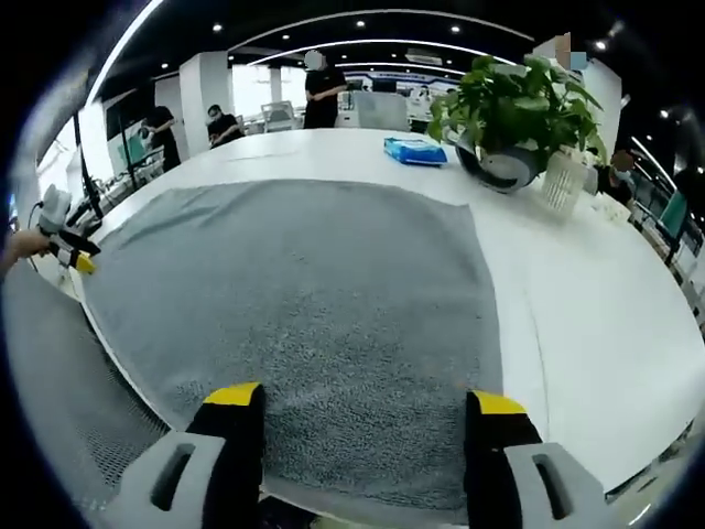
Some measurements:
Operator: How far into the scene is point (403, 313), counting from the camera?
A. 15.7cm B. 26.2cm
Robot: A
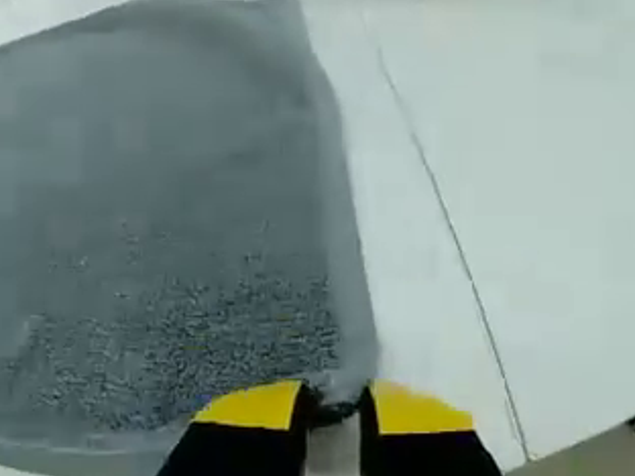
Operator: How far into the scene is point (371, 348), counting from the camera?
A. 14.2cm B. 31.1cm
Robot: A
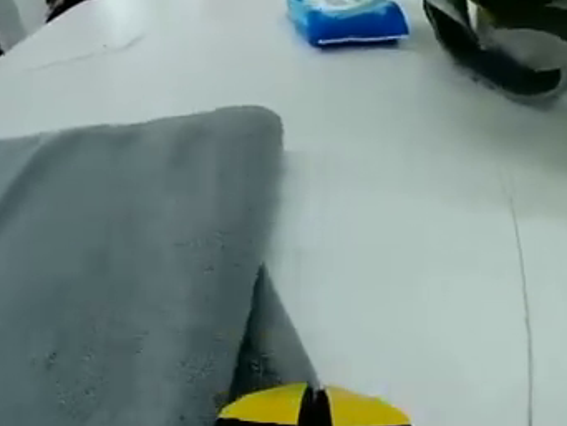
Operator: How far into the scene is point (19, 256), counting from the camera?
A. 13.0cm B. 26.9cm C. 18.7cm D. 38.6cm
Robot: C
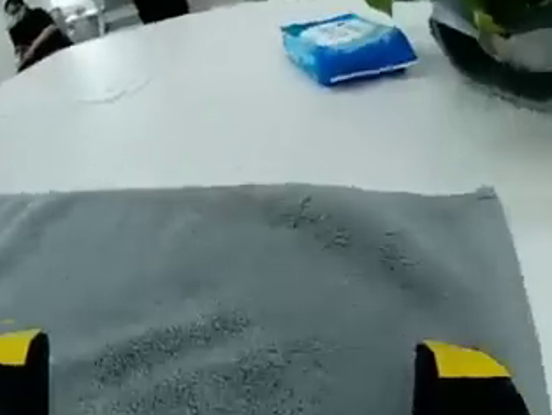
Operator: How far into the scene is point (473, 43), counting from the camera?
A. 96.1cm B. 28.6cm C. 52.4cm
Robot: B
